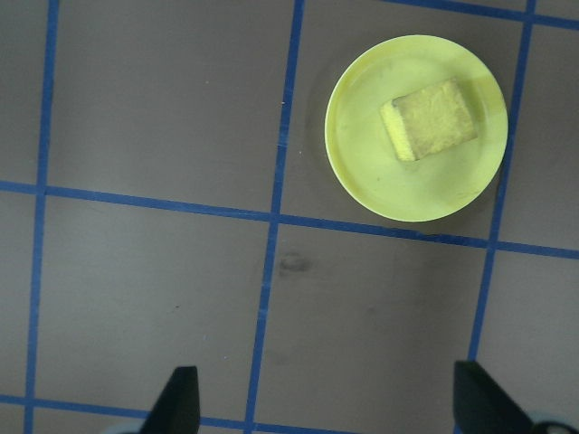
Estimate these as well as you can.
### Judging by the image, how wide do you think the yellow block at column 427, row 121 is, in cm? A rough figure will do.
Looks like 8 centimeters.

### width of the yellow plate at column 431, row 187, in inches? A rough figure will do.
About 7 inches.

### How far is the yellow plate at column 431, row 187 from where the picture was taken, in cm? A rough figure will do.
Around 44 centimeters.

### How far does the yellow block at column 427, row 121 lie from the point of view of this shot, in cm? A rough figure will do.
It's about 43 centimeters away.

